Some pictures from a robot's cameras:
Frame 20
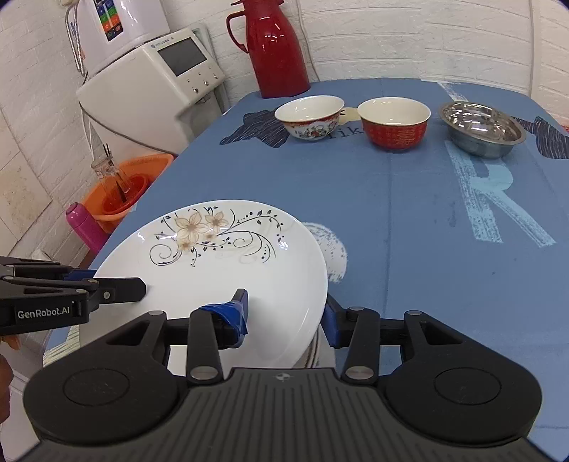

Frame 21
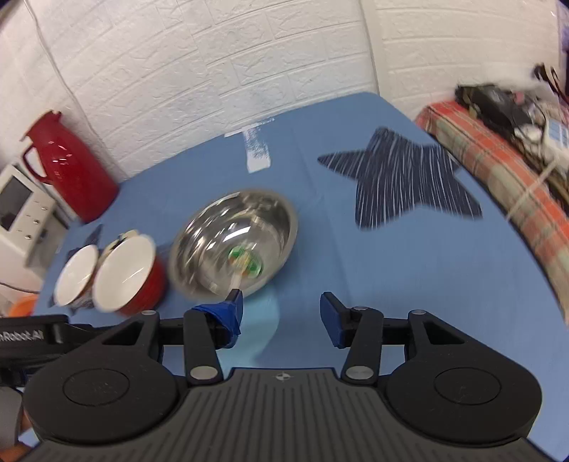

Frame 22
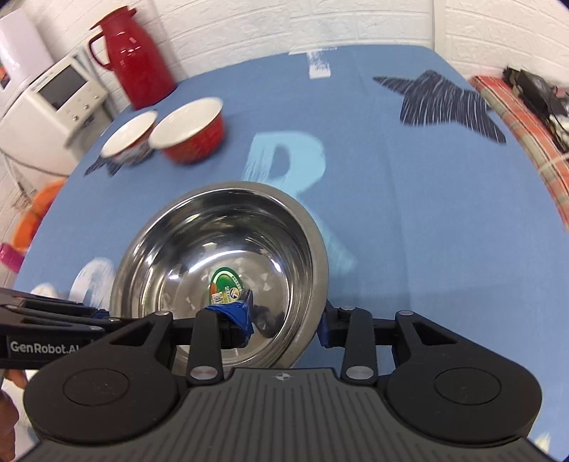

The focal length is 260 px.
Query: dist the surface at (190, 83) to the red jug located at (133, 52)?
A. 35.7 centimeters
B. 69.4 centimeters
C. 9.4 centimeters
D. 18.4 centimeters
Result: D.
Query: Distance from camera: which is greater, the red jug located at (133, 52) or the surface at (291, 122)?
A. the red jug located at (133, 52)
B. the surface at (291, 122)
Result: A.
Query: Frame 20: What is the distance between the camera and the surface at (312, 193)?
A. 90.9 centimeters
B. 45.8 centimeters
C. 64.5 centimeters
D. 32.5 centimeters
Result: D.
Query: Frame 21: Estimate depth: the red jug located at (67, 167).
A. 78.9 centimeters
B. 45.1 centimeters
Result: B.
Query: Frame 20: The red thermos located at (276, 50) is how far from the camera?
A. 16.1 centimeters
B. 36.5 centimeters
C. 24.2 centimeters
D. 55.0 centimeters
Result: D.
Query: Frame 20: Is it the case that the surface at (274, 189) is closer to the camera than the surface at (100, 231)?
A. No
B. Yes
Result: B.
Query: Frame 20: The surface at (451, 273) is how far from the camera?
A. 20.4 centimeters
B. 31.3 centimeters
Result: A.
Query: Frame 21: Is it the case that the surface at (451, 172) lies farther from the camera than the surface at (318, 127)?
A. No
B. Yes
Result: A.
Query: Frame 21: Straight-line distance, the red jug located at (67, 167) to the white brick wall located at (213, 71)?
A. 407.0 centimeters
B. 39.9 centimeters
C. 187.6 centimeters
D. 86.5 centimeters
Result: B.
